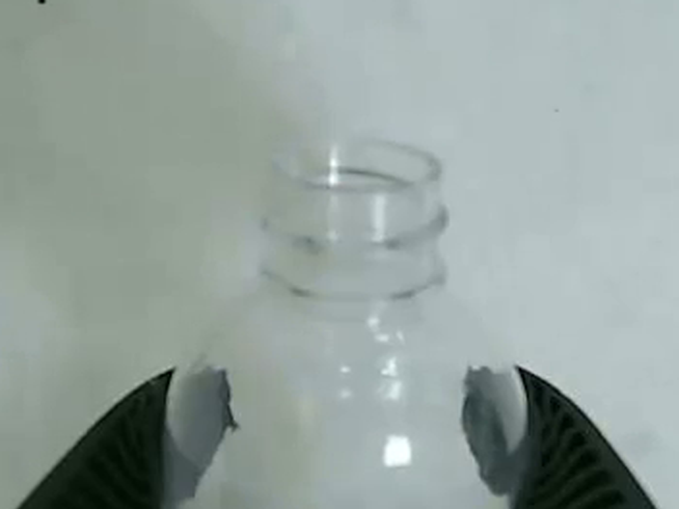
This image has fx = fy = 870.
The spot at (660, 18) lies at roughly 15.4 cm from the camera.
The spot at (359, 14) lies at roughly 14.9 cm from the camera.
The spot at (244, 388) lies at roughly 16.2 cm from the camera.
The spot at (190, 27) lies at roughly 14.7 cm from the camera.
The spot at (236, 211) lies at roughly 15.8 cm from the camera.
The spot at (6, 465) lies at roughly 17.0 cm from the camera.
